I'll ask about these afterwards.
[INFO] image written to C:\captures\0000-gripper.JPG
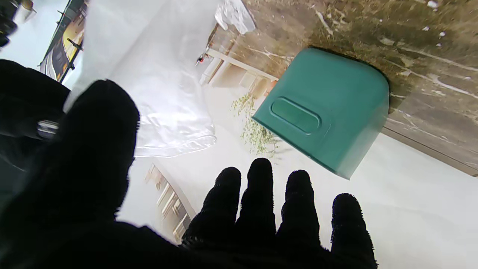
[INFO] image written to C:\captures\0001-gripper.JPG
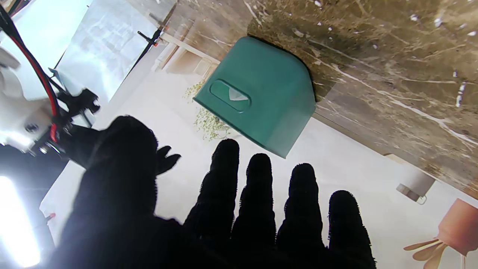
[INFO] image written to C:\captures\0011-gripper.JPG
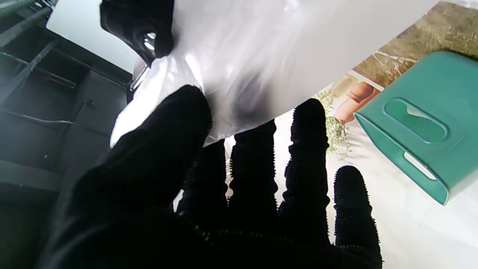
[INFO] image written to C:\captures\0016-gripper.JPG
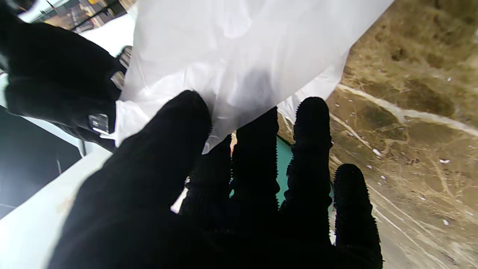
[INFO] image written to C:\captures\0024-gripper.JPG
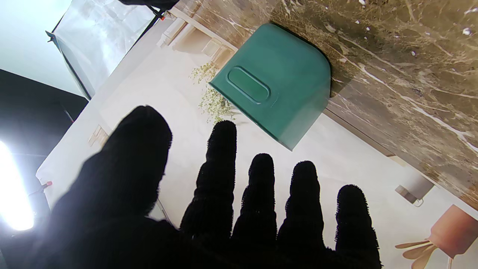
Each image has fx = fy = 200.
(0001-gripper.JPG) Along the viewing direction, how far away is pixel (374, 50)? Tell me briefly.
Approximately 19.8 centimeters.
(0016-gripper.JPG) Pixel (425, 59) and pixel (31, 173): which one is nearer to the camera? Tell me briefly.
Pretty sure it's pixel (425, 59).
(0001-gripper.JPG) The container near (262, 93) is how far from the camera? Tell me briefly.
I'd say 30.8 centimeters.
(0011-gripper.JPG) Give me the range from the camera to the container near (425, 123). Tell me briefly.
That's 25.5 centimeters.
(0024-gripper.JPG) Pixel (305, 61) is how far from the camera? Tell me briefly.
I'd say 30.2 centimeters.
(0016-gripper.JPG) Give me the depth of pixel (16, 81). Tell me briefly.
Looks like 13.5 centimeters.
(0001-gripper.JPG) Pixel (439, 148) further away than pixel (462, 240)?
no
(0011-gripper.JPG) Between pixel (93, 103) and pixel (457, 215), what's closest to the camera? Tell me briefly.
Looks like pixel (457, 215).
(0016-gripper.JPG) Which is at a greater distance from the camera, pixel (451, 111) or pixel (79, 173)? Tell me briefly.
Pixel (79, 173) is the more distant one.
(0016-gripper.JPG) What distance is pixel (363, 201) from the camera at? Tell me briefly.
That's 12.7 centimeters.
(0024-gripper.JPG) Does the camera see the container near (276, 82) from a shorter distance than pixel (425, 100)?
no
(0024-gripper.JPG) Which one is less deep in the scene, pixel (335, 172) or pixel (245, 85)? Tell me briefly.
Pixel (245, 85), I think.
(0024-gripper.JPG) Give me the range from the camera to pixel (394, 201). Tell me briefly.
Maybe 51.2 centimeters.
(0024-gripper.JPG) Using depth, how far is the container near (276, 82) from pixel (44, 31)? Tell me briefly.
Best guess: 297.2 centimeters.
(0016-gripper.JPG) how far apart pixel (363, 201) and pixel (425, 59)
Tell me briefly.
Around 8.4 centimeters.
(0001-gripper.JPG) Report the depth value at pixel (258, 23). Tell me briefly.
Maybe 29.5 centimeters.
